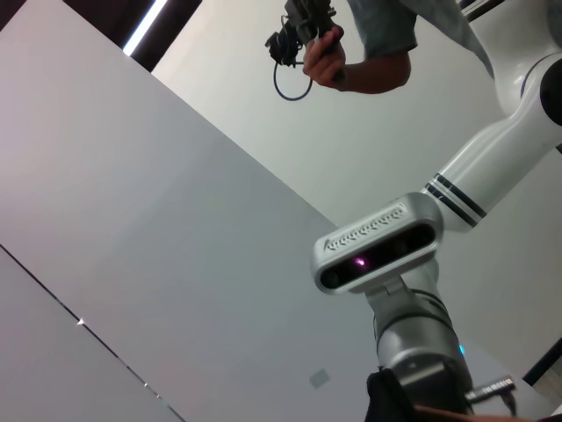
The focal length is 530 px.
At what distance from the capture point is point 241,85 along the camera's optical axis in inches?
115.34

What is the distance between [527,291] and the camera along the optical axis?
2.712 m

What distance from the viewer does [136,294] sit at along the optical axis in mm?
923

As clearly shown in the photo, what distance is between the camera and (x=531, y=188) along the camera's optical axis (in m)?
2.698

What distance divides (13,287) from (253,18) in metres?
2.378

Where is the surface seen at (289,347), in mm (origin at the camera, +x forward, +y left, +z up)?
(879, -23, -220)

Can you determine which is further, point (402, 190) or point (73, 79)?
point (402, 190)

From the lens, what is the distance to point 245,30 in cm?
295.9

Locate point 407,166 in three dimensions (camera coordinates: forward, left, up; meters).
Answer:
(2.717, -0.668, 0.239)

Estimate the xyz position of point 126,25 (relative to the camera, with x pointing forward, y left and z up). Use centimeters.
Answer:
(371.6, 102.0, 130.0)

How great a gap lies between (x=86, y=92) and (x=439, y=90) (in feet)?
6.872

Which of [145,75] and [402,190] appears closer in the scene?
[145,75]

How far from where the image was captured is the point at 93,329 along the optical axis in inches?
36.28

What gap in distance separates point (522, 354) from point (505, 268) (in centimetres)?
44.2

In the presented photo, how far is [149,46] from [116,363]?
10.418 feet

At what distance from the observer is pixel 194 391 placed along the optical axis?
0.889m

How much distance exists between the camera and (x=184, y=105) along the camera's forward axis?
3.135ft

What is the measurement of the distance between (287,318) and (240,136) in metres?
2.124

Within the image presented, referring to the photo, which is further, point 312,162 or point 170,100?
point 312,162

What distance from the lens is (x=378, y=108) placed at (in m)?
2.738

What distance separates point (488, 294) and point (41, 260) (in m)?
2.340
